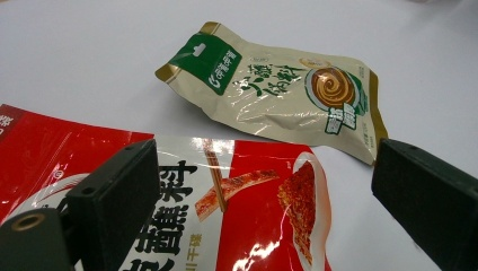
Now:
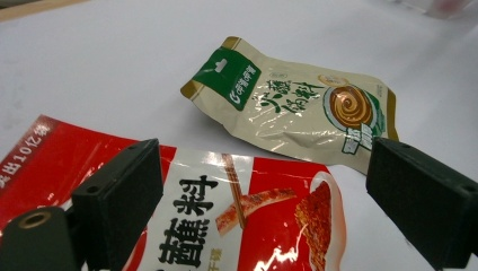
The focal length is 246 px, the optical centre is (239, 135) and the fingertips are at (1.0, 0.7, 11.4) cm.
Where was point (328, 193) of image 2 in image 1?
[312, 173]
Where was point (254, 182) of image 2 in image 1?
[235, 165]
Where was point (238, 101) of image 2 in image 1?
[218, 85]
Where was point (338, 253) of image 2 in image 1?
[323, 233]
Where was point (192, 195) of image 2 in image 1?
[170, 182]
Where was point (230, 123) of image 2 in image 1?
[209, 107]
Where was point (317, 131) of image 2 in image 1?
[299, 112]
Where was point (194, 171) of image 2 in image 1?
[172, 157]
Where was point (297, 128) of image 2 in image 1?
[279, 110]
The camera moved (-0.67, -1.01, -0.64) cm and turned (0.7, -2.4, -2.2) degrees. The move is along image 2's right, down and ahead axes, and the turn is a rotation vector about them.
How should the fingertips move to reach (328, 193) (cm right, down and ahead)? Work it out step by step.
Same point in image 1: (312, 173)
Lens distortion: small
Corrected for the turn = (312, 173) rotated by (-0.7, 2.4, 2.2) degrees = (322, 180)
Shift in y = 180 - 193 = -13 px
Pixels from centre = 180 - 135 = 45 px
Depth = (focal length * move down - pixels from centre * move ahead) / shift = (246 * (-1.01) - 45 * (-0.64)) / (-13) = (-248.46 - (-28.8)) / (-13) = -219.66 / (-13) = 16.9 cm
Right of the camera = (x - centre x) * depth / focal length = (328 - 239) * 16.9 / 246 = 6.1 cm
Down from the camera = (y - centre y) * depth / focal length = (193 - 135) * 16.9 / 246 = 4.0 cm
From the fingertips = (right, down, depth) - fingertips = (6.1, 4.0, 16.9) - (1.0, 0.7, 11.4) = (5.1, 3.3, 5.5) cm
If I closed now, would that point be between the fingertips? no
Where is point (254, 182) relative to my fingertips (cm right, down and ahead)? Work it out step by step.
Same point in image 1: (235, 165)
Lens distortion: small
Corrected for the turn = (235, 165) rotated by (-0.7, 2.4, 2.2) degrees = (244, 168)
Shift in y = 168 - 182 = -14 px
Pixels from centre = 168 - 135 = 33 px
Depth = (focal length * move down - pixels from centre * move ahead) / shift = (246 * (-1.01) - 33 * (-0.64)) / (-14) = (-248.46 - (-21.12)) / (-14) = -227.34 / (-14) = 16.2 cm
Right of the camera = (x - centre x) * depth / focal length = (254 - 239) * 16.2 / 246 = 1.0 cm
Down from the camera = (y - centre y) * depth / focal length = (182 - 135) * 16.2 / 246 = 3.1 cm
From the fingertips = (right, down, depth) - fingertips = (1.0, 3.1, 16.2) - (1.0, 0.7, 11.4) = (0.0, 2.4, 4.8) cm
If I closed now, would that point be between the fingertips? no
